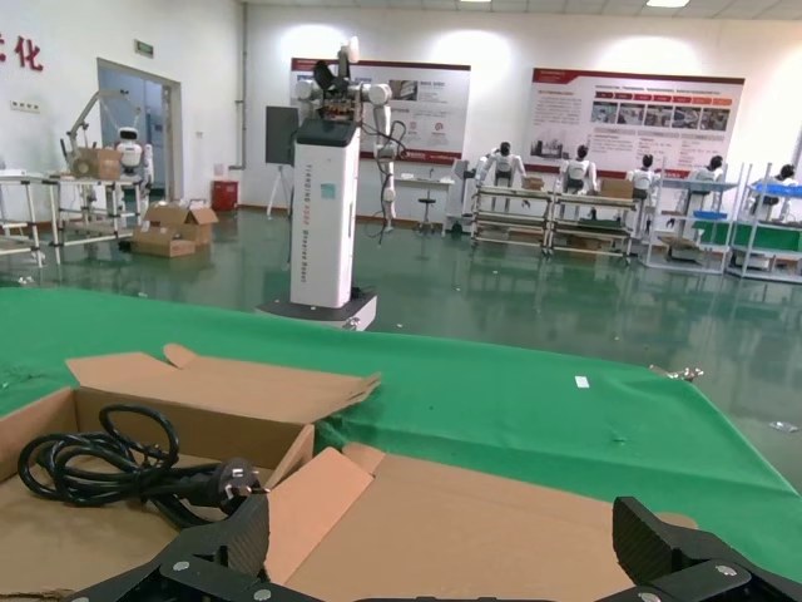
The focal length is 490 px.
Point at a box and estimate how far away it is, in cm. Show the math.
Position in the image: (614, 188)
Opposite edges: (601, 186), (633, 190)
Apparent span = √((633 - 601)² + (190 - 186)²) = 32 px
Actual span ≈ 35.2 cm
Distance from the camera = focal length × actual span / apparent span = 490 × 35.2 / 32 = 539.0 cm
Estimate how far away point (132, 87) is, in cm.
565.5
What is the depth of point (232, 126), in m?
6.92
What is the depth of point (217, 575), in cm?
10.8
